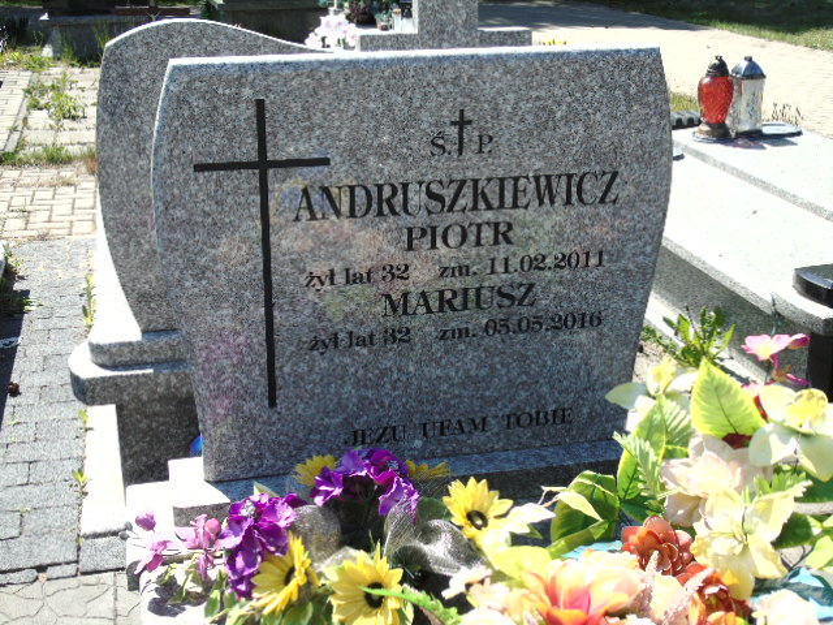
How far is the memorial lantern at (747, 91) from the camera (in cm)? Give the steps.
Endpoints: (749, 55), (744, 136)
Actual size ≈ 34.1 cm
Size in the image = √((749 − 744)² + (136 − 55)²) = 81 px
Focal length ≈ 1110 px
Distance = focal length × actual size / size in the image = 1110 × 34.1 / 81 = 467.3 cm
